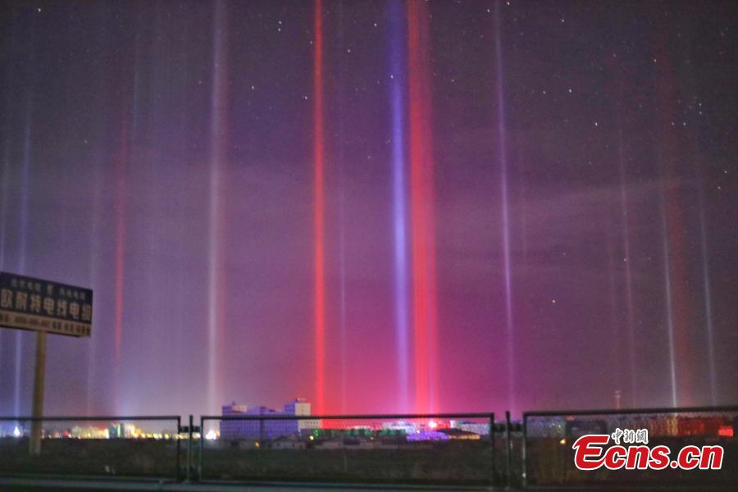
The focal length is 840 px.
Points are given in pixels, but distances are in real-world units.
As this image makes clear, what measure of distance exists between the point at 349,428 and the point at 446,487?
5.45 feet

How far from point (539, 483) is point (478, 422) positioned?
1136mm

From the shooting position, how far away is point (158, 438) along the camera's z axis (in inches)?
563

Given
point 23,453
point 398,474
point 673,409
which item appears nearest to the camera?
point 673,409

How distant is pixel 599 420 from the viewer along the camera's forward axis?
35.2 feet

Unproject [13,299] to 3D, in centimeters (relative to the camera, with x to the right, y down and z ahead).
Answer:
(-1246, 188, 2928)

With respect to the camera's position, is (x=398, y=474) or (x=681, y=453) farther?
(x=398, y=474)

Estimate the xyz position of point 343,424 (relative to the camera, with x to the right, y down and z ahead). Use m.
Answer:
(-0.38, 2.61, 12.23)

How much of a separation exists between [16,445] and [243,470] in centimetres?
974

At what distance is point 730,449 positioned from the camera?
10914 millimetres

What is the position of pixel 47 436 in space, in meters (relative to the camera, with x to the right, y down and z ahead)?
(-6.36, 3.78, 16.55)

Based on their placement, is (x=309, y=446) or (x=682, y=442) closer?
(x=682, y=442)

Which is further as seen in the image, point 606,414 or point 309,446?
point 309,446

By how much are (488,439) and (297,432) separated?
10.2 ft

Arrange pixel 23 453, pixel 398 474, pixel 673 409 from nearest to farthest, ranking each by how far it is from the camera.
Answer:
1. pixel 673 409
2. pixel 398 474
3. pixel 23 453

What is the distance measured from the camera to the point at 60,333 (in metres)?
31.9

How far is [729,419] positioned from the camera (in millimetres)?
10414

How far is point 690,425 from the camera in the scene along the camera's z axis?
10.5m

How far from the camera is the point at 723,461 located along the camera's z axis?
1051 centimetres

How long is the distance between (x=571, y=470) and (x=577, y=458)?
1.00ft

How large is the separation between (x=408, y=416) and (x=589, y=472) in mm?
2527

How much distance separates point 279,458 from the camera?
14945 mm

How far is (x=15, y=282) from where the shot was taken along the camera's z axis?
29406 mm
